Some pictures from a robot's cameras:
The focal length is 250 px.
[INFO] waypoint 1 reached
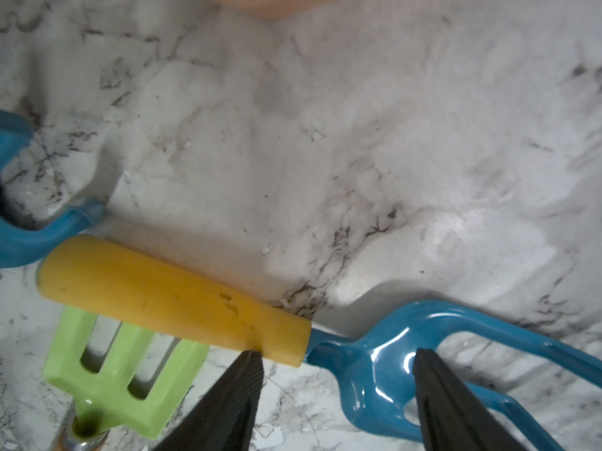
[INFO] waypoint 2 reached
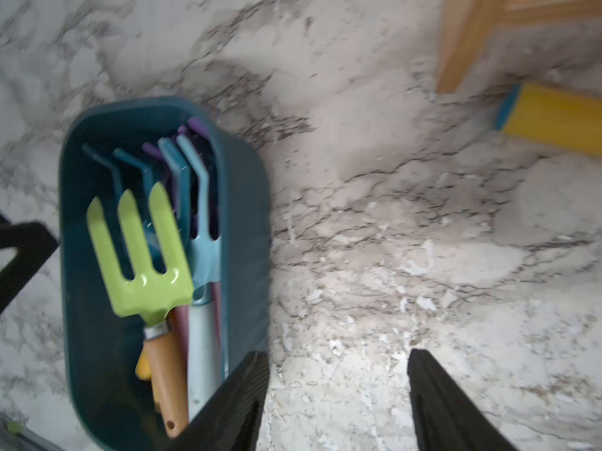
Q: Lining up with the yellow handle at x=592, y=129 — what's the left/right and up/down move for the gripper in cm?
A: Correction is 13.0 cm to the right and 7.1 cm up.
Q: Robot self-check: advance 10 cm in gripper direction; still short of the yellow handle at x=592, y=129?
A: no
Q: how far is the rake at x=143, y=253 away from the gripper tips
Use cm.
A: 16.9 cm from the fingertips.
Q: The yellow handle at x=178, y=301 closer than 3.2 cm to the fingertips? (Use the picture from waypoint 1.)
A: no
